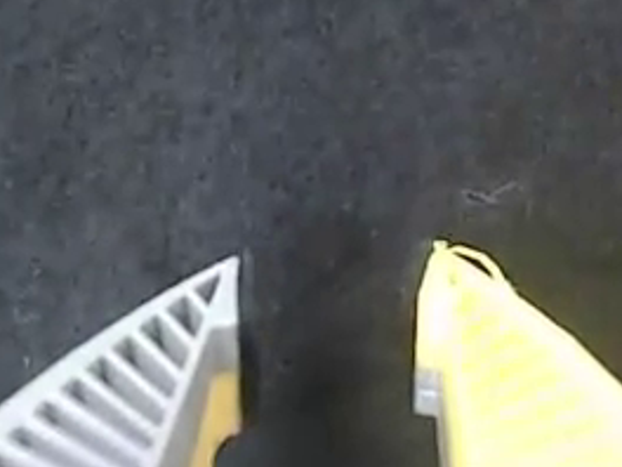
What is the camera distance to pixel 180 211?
14.1 cm

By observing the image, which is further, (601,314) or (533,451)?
(601,314)

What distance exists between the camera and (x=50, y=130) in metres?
0.14

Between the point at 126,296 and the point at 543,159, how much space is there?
5.7 cm

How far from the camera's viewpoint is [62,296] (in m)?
0.14

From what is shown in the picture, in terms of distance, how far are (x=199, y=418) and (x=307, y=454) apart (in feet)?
0.11

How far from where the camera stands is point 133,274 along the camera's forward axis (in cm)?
14.1

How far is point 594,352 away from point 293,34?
0.06 m

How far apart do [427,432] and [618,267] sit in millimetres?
32

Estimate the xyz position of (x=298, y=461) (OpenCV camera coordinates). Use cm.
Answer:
(-0.2, 2.9, 14.1)

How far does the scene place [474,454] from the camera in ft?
0.32

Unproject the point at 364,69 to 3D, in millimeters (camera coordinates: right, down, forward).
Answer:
(7, -21, 140)

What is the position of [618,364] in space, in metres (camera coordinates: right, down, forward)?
(0.039, 0.016, 0.139)

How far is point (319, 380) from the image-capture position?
140mm

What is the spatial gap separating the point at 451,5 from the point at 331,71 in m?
0.02

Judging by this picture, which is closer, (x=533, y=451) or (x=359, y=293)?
(x=533, y=451)

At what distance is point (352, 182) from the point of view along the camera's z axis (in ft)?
0.46

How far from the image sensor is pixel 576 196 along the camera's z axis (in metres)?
0.14

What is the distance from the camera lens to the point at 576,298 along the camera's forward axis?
0.455ft

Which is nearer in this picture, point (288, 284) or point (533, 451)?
point (533, 451)
